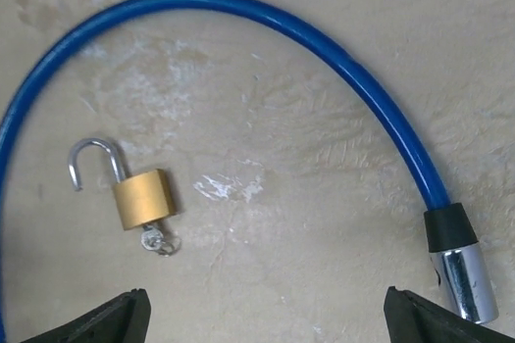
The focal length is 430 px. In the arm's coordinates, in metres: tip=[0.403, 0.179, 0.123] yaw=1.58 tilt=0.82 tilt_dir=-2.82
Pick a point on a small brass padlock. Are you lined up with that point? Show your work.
Small brass padlock: pixel (145, 205)
Where the gripper would land if it went straight down: (328, 251)
Gap right in the image ≈ -0.115 m
Gap up in the image ≈ 0.028 m
Image right, in the arm's axes = (cos(yaw), sin(yaw)) = (cos(1.58), sin(1.58)) = (-0.009, 1.000)
Image up, in the arm's axes = (-sin(yaw), cos(yaw)) = (-1.000, -0.009)
Move = gap right × image right + gap up × image up = -0.115 × (-0.009, 1.000) + 0.028 × (-1.000, -0.009) = (-0.027, -0.115) m
Goal = tip + move = (0.403, 0.179) + (-0.027, -0.115) = (0.376, 0.064) m
Length of the move = √((-0.027)² + (-0.115)²) = 0.118 m
Lined up (within 0.02 m)? 0.118 ≥ 0.02, so no
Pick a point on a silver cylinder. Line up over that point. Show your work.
Silver cylinder: pixel (457, 262)
Where the gripper would land if it went straight down: (328, 251)
Gap right in the image ≈ 0.069 m
Gap up in the image ≈ 0.000 m
Image right, in the arm's axes = (cos(yaw), sin(yaw)) = (cos(1.58), sin(1.58)) = (-0.009, 1.000)
Image up, in the arm's axes = (-sin(yaw), cos(yaw)) = (-1.000, -0.009)
Move = gap right × image right + gap up × image up = 0.069 × (-0.009, 1.000) + 0.000 × (-1.000, -0.009) = (-0.001, 0.069) m
Goal = tip + move = (0.403, 0.179) + (-0.001, 0.069) = (0.402, 0.248) m
Length of the move = √((-0.001)² + 0.069²) = 0.069 m
Lined up before the move (within 0.02 m)? 0.069 ≥ 0.02, so no
